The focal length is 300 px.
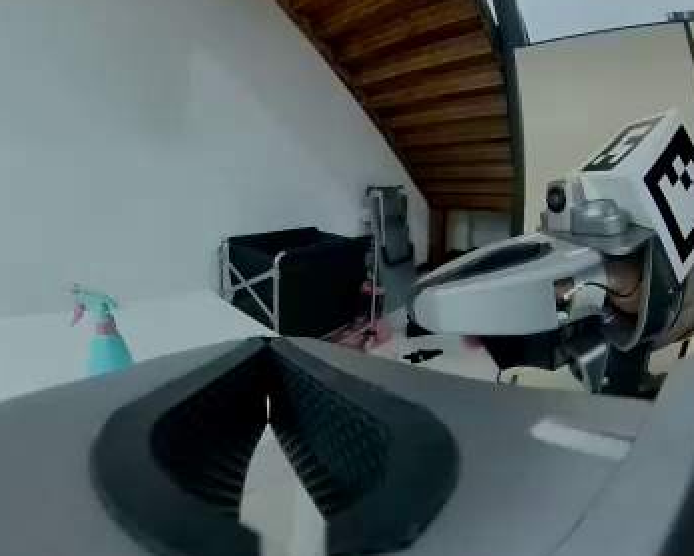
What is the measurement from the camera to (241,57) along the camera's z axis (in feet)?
4.539

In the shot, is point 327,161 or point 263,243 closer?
point 263,243

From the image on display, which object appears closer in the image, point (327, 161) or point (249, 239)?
point (249, 239)

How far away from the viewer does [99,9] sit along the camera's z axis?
2.302ft

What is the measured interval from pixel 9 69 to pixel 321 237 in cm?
201.6

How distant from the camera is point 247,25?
1.340 meters

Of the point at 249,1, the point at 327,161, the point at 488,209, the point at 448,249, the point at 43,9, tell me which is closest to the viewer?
the point at 43,9

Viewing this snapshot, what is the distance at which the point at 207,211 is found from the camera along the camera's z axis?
1.499m

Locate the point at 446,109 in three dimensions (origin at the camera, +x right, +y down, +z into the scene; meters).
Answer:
(0.869, -1.301, 2.221)

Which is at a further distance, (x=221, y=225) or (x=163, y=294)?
(x=221, y=225)

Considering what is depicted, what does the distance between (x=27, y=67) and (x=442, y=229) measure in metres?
4.072

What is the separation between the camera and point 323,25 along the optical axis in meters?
1.636

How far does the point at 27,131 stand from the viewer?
0.688 meters

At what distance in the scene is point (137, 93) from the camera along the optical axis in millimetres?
1008

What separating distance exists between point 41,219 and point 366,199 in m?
2.364

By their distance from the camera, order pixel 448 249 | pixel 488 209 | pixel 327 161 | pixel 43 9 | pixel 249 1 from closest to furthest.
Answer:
pixel 43 9 < pixel 249 1 < pixel 327 161 < pixel 488 209 < pixel 448 249

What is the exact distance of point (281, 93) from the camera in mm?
1685

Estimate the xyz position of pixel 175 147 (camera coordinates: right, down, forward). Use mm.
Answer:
(-856, -636, 1250)

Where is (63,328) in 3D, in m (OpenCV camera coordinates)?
(-0.637, 0.165, 0.526)

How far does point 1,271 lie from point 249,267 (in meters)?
1.161

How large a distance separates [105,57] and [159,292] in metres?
1.229

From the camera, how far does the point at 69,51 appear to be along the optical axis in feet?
2.263

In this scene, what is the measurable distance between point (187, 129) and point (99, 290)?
0.944 m
